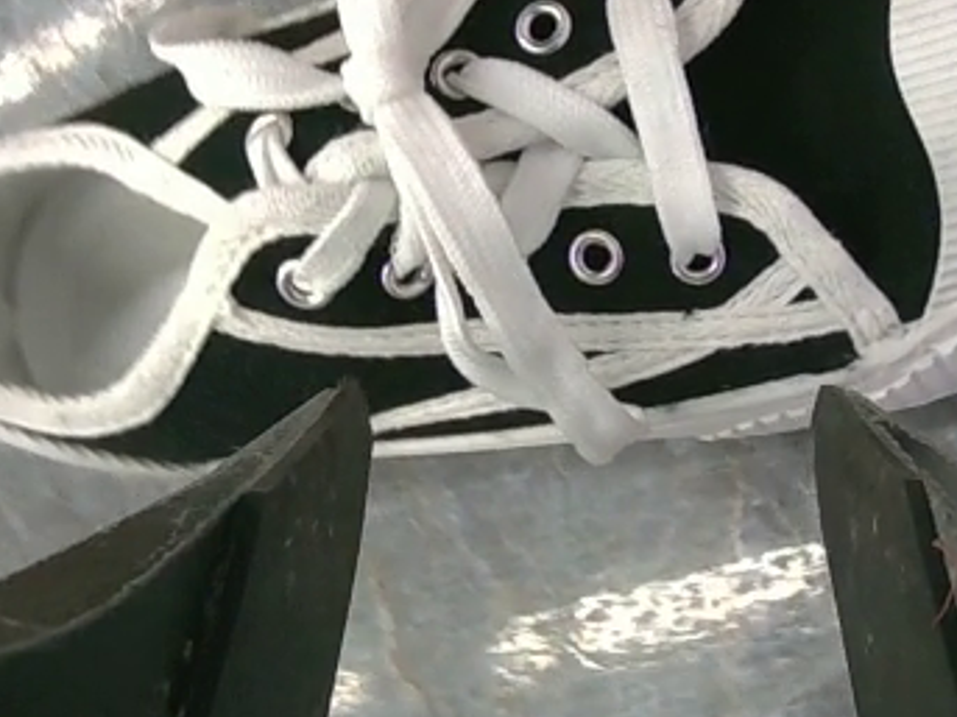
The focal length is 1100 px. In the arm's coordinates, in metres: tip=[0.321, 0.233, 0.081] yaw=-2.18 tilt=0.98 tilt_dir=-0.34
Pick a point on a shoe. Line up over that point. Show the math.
Shoe: at (860, 104)
Spot straight below the gripper: (652, 415)
Offset right in the picture ≈ 0.033 m
Offset up in the picture ≈ 0.047 m
Picture right, in the arm's axes = (cos(yaw), sin(yaw)) = (cos(-2.18), sin(-2.18)) = (-0.572, -0.820)
Picture up, in the arm's axes = (-sin(yaw), cos(yaw)) = (0.820, -0.572)
Move = offset right × picture right + offset up × picture up = 0.033 × (-0.572, -0.820) + 0.047 × (0.820, -0.572) = (0.020, -0.054) m
New position = tip + move = (0.321, 0.233) + (0.020, -0.054) = (0.341, 0.179) m
Distance to move = √(0.020² + (-0.054)²) = 0.058 m
Lined up before moving (within 0.02 m)? 0.058 ≥ 0.02, so no
